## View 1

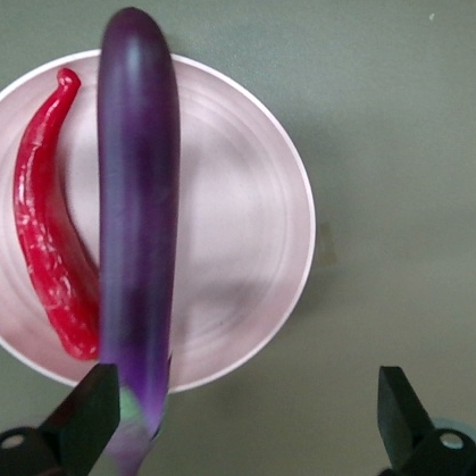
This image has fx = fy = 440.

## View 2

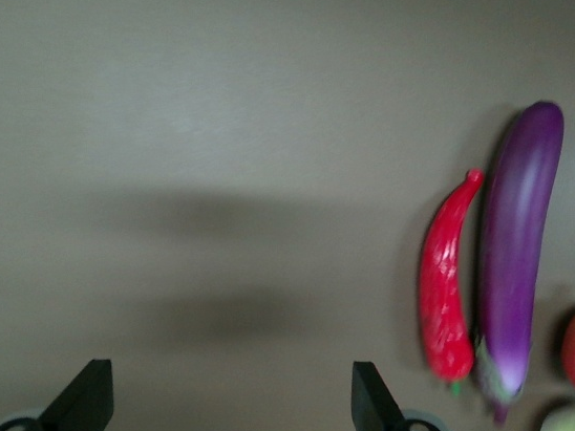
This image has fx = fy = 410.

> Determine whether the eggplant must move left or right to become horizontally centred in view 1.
right
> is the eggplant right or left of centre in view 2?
right
